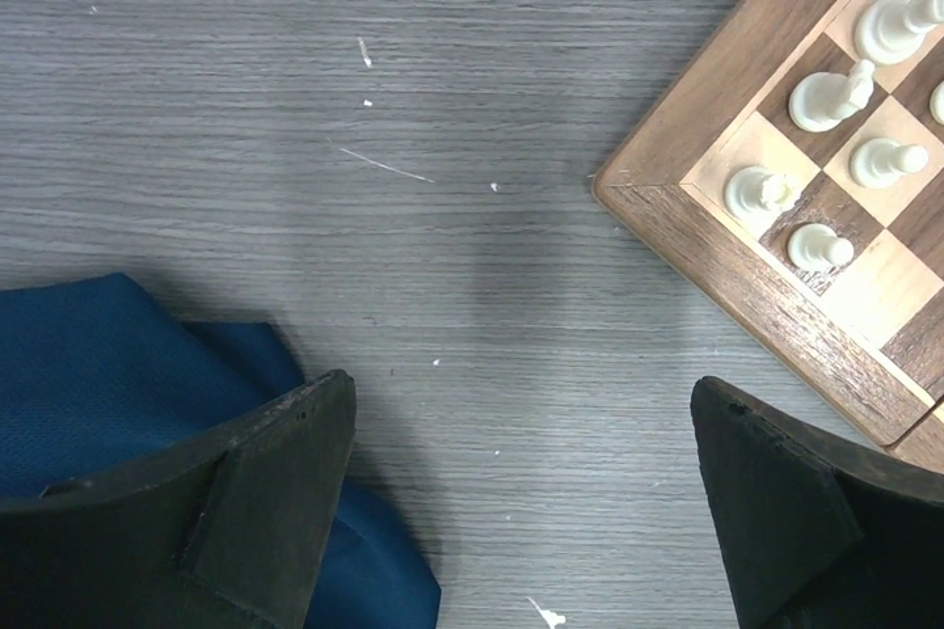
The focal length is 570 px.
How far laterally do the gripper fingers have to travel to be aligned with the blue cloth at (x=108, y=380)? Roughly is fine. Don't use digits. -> left one hundred thirty-five millimetres
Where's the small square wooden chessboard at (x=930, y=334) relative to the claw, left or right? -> right
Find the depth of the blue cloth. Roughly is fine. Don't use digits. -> one hundred eighty-two millimetres
